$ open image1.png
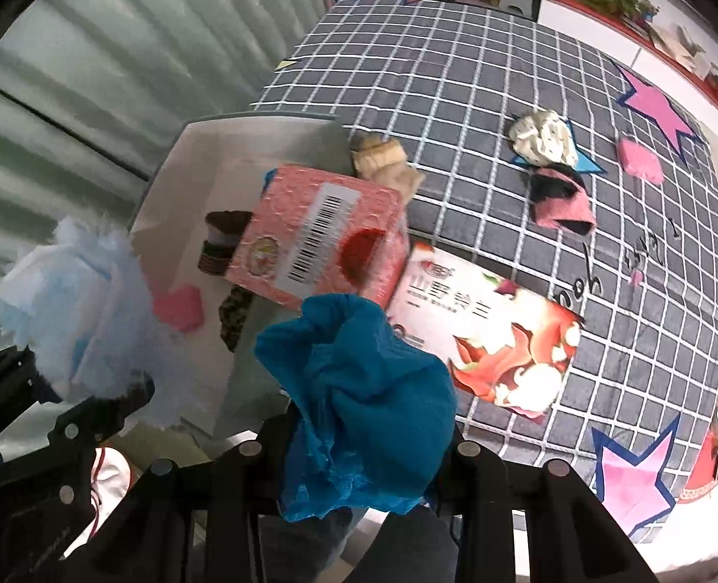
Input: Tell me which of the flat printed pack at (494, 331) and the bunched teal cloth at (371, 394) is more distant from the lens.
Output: the flat printed pack
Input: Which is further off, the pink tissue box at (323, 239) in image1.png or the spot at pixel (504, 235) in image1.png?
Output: the spot at pixel (504, 235) in image1.png
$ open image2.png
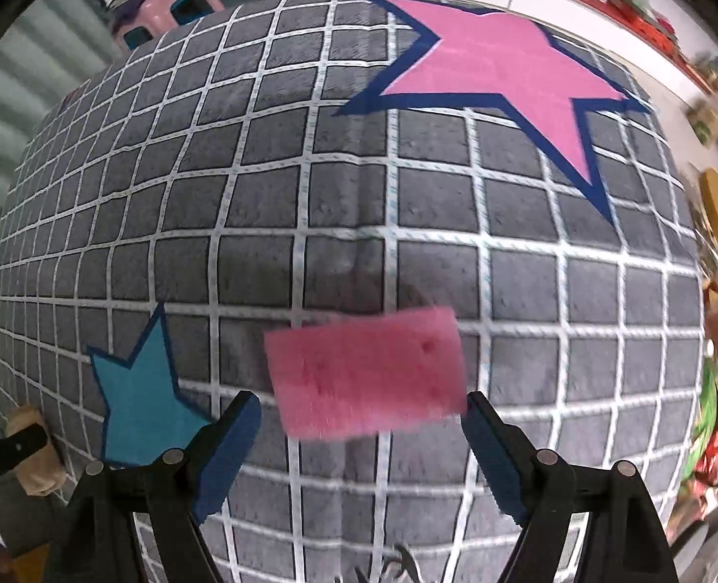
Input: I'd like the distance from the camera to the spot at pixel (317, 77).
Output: around 11.8 cm
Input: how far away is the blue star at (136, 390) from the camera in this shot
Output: around 11.0 cm
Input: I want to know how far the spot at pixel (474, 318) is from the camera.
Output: around 9.5 cm
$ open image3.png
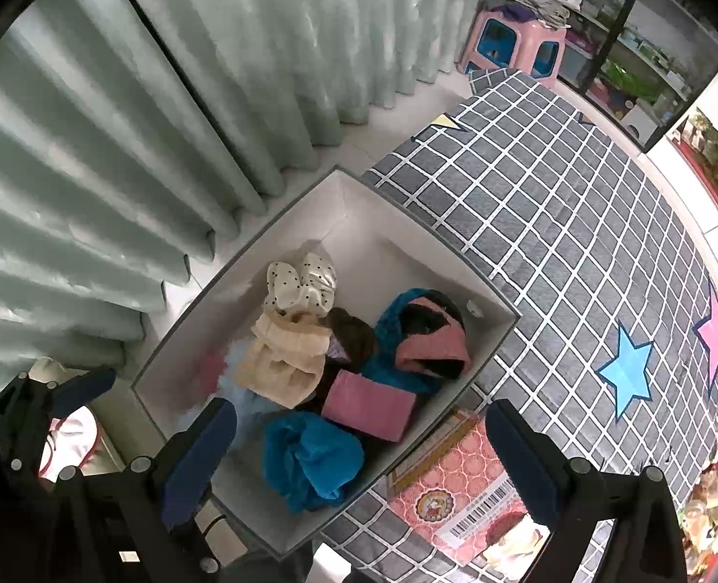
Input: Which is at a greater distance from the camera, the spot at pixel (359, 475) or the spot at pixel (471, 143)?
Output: the spot at pixel (471, 143)
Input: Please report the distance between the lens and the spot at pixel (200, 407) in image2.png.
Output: around 10.4 cm
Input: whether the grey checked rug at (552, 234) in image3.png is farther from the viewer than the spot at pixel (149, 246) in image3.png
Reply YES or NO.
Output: NO
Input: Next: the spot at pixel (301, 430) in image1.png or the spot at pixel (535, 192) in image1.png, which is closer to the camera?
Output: the spot at pixel (301, 430) in image1.png
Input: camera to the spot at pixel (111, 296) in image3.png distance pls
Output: around 67.1 cm
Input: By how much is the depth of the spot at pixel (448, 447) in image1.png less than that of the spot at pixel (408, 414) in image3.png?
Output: 14.2 cm
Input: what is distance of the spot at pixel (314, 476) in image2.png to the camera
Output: around 9.4 cm
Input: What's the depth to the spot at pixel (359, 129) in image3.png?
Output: around 101.5 cm
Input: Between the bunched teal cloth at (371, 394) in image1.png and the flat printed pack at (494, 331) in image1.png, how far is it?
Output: around 14.9 cm
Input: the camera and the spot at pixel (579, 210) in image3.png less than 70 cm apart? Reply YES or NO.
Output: YES
